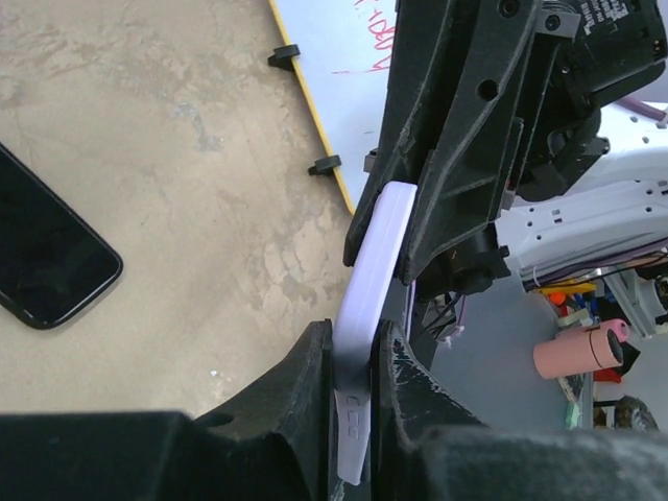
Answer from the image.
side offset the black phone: 239 mm left
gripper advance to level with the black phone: 128 mm
